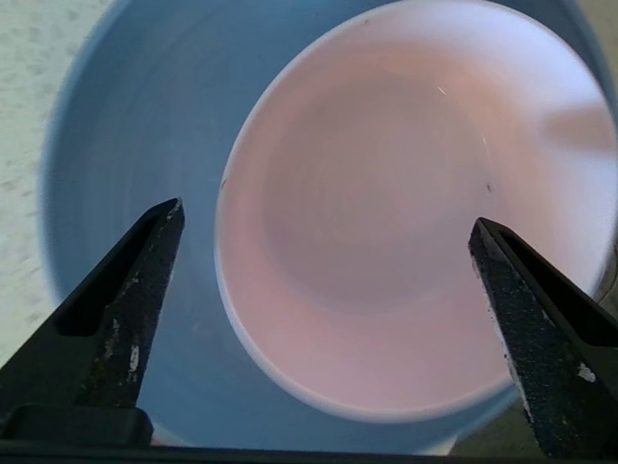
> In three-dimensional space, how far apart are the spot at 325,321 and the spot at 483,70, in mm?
104 mm
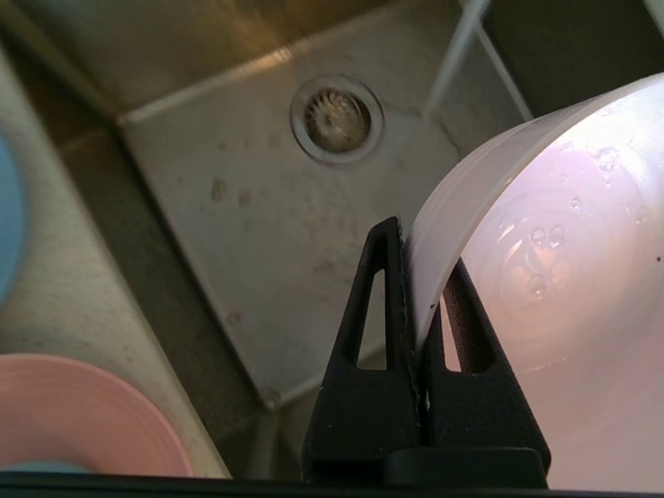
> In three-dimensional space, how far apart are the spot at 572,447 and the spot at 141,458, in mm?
244 mm
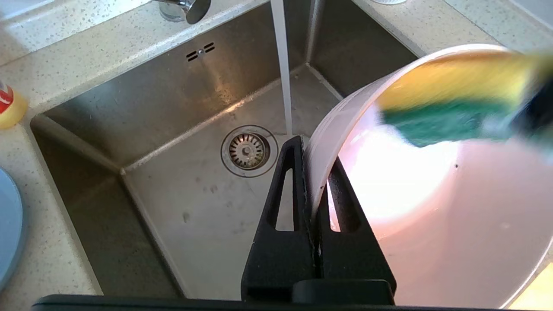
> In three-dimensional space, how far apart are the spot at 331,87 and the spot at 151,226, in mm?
449 mm
